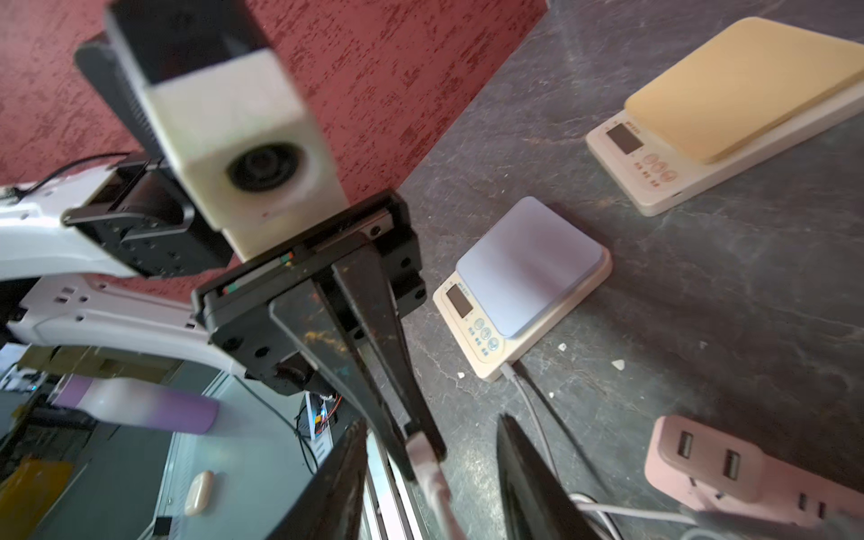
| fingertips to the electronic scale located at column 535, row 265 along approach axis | 0.222 m |
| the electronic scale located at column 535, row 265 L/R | Right |
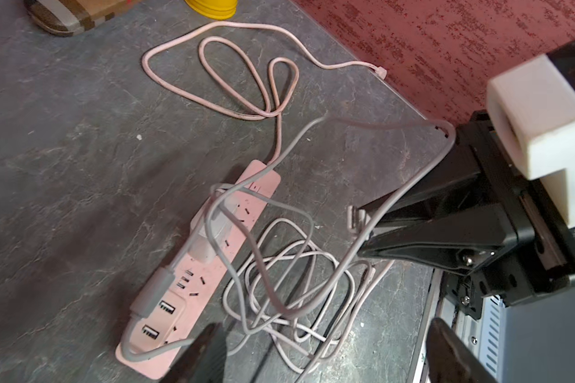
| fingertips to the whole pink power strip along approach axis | 0.122 m |
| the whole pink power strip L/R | Left |
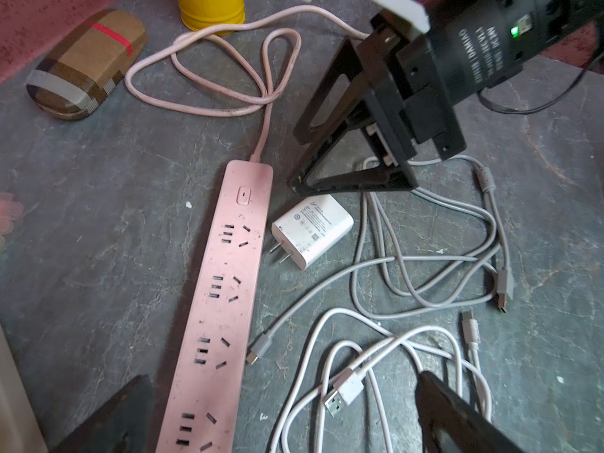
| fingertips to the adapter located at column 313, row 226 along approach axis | 0.147 m |
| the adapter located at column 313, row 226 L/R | Right |
